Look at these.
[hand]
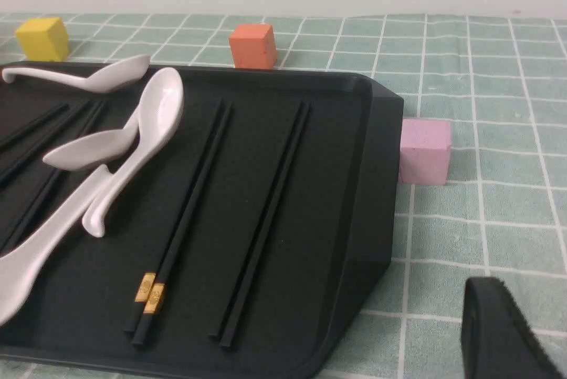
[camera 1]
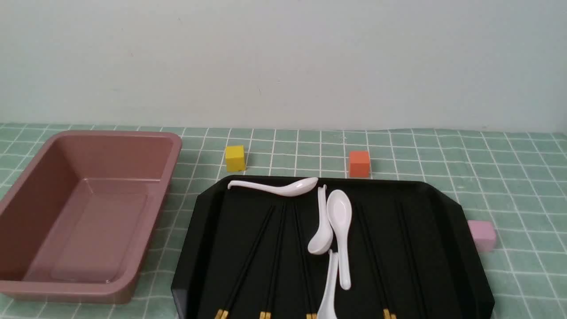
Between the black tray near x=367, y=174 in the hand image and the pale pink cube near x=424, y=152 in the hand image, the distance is five centimetres.
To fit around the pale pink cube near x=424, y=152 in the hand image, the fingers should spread four centimetres.
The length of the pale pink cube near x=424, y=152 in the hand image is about five centimetres.
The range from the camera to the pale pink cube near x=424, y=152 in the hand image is thirty-five centimetres.
